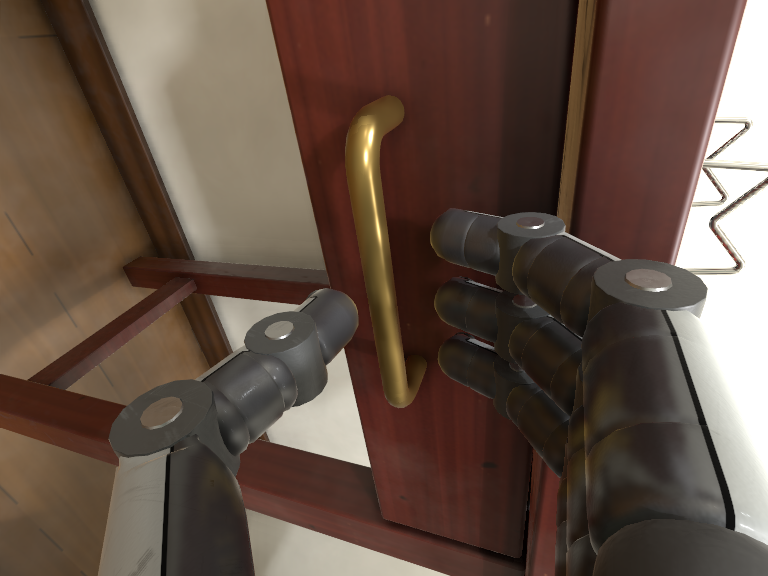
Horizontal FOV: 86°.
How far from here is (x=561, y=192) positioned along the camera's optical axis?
20.2cm

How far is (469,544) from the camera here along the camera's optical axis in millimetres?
268

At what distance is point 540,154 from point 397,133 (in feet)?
0.152

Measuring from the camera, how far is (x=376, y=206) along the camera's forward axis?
0.394 ft

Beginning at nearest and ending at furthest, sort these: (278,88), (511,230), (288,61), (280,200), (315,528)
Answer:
(511,230), (288,61), (315,528), (278,88), (280,200)

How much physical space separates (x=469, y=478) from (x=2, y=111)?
2.382ft

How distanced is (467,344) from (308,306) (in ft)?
0.177

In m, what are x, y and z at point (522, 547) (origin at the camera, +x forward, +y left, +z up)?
(0.249, -0.084, -0.157)

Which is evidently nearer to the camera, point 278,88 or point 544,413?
point 544,413

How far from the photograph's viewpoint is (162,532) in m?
0.064

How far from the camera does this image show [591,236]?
114 mm

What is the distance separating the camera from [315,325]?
114 mm

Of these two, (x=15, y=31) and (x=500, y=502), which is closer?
(x=500, y=502)

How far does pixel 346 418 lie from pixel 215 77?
0.668 m

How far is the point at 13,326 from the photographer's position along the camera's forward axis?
0.579 metres

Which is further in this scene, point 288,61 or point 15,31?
point 15,31

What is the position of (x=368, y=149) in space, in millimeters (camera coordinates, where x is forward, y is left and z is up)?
(113, 4, 38)

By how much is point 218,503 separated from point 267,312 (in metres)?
0.738

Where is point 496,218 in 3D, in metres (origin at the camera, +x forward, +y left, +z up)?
(0.108, -0.030, 0.018)

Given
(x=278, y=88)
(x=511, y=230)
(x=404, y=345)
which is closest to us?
(x=511, y=230)

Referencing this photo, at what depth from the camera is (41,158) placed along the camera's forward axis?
59.4 cm

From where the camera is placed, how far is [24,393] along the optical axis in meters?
0.456

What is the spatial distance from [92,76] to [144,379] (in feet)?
1.701
